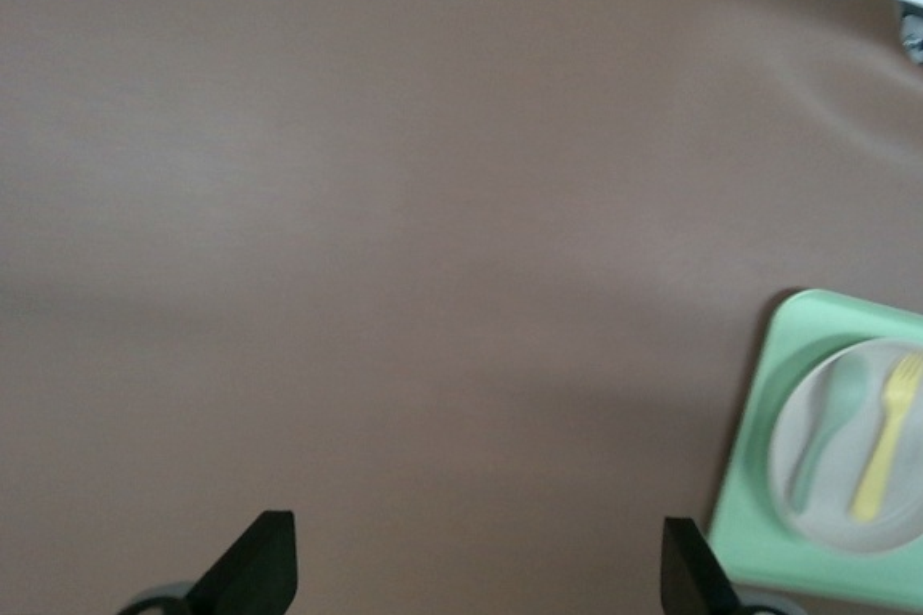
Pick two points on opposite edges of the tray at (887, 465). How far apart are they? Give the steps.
True span ≈ 27.0 cm
Edge pixels: (865, 600), (912, 314)
Span in the image = √((912 − 865)² + (600 − 314)²) = 290 px
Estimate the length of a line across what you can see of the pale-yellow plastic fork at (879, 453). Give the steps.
True span ≈ 15.5 cm
Edge pixels: (858, 521), (912, 354)
Span in the image = √((912 − 858)² + (521 − 354)²) = 176 px
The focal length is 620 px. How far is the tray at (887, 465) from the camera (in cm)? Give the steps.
Depth = focal length × true span / span in the image = 620 × 27.0 / 290 = 57.7 cm
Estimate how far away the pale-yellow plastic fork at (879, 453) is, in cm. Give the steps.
Depth = focal length × true span / span in the image = 620 × 15.5 / 176 = 54.6 cm
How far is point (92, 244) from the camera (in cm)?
45.1
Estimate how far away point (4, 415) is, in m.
0.455
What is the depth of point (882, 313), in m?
0.547
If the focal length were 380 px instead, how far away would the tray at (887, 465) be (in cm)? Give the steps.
Depth = focal length × true span / span in the image = 380 × 27.0 / 290 = 35.4 cm
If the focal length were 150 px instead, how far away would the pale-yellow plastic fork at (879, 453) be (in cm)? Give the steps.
Depth = focal length × true span / span in the image = 150 × 15.5 / 176 = 13.2 cm
